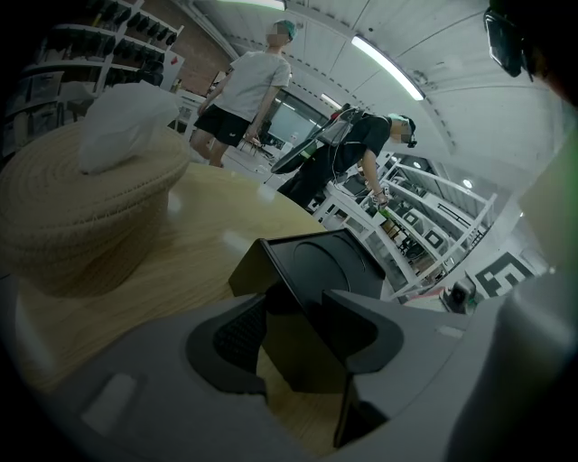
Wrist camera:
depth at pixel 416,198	165.9 centimetres
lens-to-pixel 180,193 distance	18.1 centimetres
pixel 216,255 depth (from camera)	15.8 centimetres
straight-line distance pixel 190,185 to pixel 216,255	14.9 centimetres
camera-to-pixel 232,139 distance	94.4 centimetres
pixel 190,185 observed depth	20.6 centimetres
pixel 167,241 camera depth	12.5 centimetres
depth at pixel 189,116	109.7 centimetres
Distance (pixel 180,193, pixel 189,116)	184.1 centimetres
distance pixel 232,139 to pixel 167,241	115.0 centimetres
